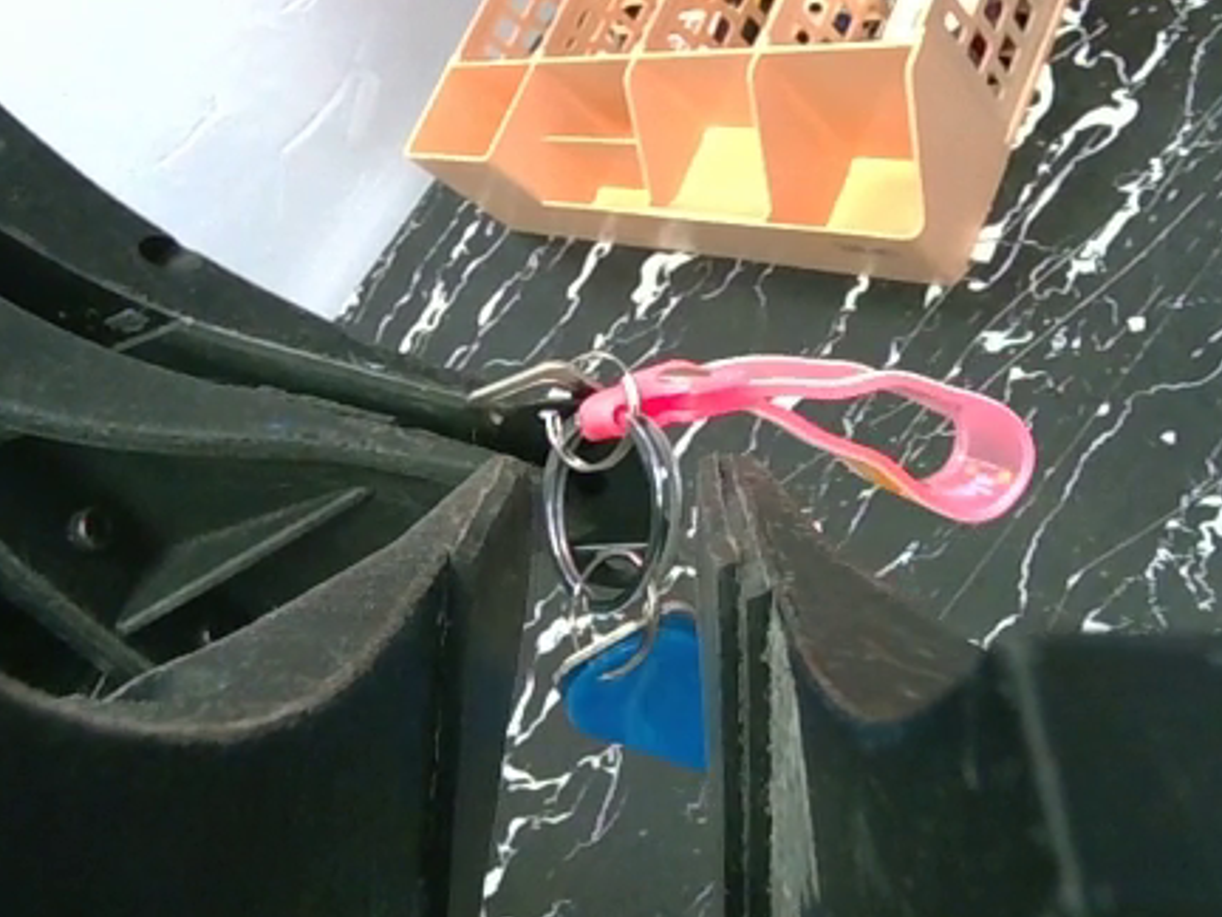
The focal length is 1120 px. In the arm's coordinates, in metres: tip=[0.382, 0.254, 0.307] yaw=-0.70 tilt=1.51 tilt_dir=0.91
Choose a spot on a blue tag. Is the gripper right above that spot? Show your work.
Blue tag: at (649, 706)
Where the gripper would land: (1199, 831)
Error right in the image ≈ -0.012 m
Error up in the image ≈ -0.023 m (as if seen from straight overhead; perspective puts the point's pixel above the landing spot)
Image right, in the arm's axes = (cos(yaw), sin(yaw)) = (cos(-0.70), sin(-0.70)) = (0.765, -0.644)
Image up, in the arm's axes = (-sin(yaw), cos(yaw)) = (0.644, 0.765)
Move = error right × image right + error up × image up = -0.012 × (0.765, -0.644) + (-0.023) × (0.644, 0.765) = (-0.024, -0.010) m
New position = tip + move = (0.382, 0.254) + (-0.024, -0.010) = (0.358, 0.244) m
Length of the move = √((-0.024)² + (-0.010)²) = 0.026 m
Lined up (within 0.02 m)? 0.026 ≥ 0.02, so no
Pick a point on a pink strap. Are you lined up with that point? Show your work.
Pink strap: at (674, 386)
Where the gripper would land: (1199, 831)
Error right in the image ≈ 0.004 m
Error up in the image ≈ 0.017 m
Image right, in the arm's axes = (cos(yaw), sin(yaw)) = (cos(-0.70), sin(-0.70)) = (0.765, -0.644)
Image up, in the arm's axes = (-sin(yaw), cos(yaw)) = (0.644, 0.765)
Move = error right × image right + error up × image up = 0.004 × (0.765, -0.644) + 0.017 × (0.644, 0.765) = (0.014, 0.010) m
New position = tip + move = (0.382, 0.254) + (0.014, 0.010) = (0.396, 0.264) m
Length of the move = √(0.014² + 0.010²) = 0.017 m
Lined up (within 0.02 m)? 0.017 < 0.02, so yes
